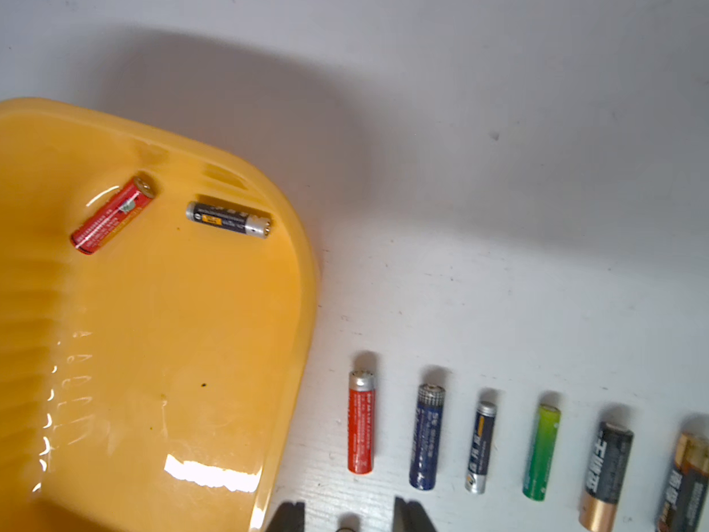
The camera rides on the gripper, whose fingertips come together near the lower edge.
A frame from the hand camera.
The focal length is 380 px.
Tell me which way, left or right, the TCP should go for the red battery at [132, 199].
left
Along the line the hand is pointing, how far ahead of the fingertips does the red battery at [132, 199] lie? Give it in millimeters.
132mm
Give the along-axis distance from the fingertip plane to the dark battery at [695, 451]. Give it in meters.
0.067m
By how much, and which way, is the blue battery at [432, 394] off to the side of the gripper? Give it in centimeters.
right: 4.2cm
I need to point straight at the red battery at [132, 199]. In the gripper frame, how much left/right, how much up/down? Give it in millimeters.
left: 108mm, then up: 45mm
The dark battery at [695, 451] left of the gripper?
no
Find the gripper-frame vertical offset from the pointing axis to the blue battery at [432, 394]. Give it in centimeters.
down: 3.1cm
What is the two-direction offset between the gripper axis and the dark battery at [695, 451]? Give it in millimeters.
right: 160mm, then down: 46mm
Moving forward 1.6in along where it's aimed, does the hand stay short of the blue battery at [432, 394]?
yes
